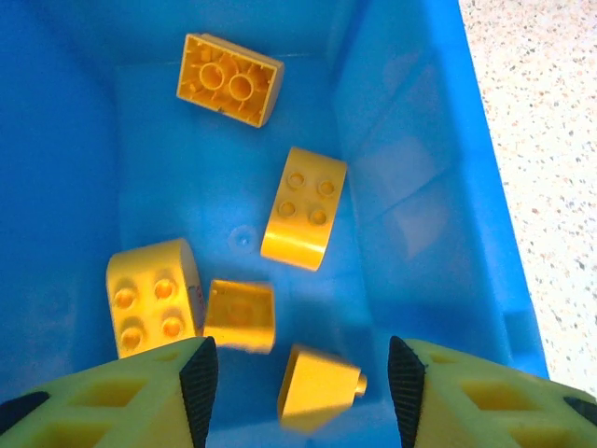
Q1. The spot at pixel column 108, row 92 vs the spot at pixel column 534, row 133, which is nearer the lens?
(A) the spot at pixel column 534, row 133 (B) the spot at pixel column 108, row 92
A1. B

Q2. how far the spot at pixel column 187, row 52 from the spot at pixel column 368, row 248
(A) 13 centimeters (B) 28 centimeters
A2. A

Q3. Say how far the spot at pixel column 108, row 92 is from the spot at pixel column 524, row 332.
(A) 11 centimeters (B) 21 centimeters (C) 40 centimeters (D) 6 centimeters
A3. B

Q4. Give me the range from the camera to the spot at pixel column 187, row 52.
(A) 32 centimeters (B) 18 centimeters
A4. B

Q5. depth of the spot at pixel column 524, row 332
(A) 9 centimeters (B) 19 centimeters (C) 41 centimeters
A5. A

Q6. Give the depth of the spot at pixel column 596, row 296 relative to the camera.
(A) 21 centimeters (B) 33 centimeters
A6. A

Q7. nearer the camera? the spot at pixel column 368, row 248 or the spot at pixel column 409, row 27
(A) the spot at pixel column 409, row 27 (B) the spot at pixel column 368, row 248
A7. A

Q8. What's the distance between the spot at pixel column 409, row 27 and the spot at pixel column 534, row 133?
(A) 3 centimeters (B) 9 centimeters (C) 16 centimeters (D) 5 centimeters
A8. C

